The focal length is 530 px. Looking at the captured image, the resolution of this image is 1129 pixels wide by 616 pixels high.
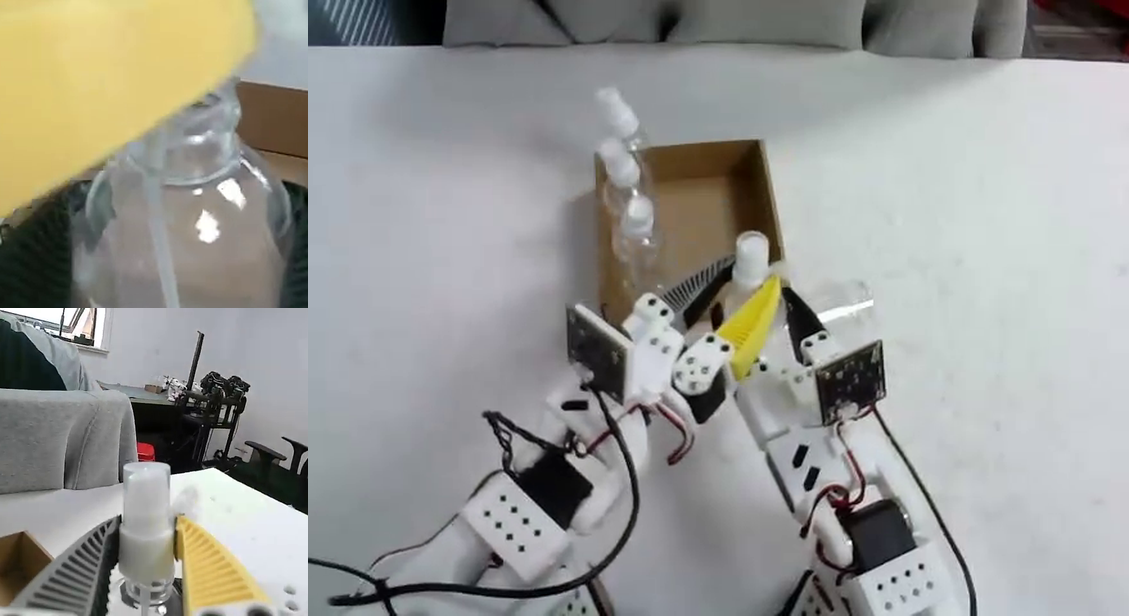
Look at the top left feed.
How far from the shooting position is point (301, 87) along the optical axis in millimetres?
449

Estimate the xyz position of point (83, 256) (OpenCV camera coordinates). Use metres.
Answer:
(-0.014, 0.020, 0.108)

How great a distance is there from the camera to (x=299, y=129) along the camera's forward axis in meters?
0.347

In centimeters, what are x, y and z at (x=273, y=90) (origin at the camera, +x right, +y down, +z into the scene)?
(7.6, -4.0, 33.5)

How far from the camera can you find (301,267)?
0.097 meters

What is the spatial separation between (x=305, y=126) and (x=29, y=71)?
30.5 cm

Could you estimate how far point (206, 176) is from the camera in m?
0.098

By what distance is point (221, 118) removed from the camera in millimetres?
93

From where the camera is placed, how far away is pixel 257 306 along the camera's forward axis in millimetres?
104

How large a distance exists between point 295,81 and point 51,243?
0.385m

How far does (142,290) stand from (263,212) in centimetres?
2.7

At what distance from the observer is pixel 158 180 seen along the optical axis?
9.8 centimetres

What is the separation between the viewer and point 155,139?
0.308 feet

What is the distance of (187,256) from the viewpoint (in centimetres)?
10.0

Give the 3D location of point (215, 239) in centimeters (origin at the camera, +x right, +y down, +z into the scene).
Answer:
(1.1, 1.6, 10.0)
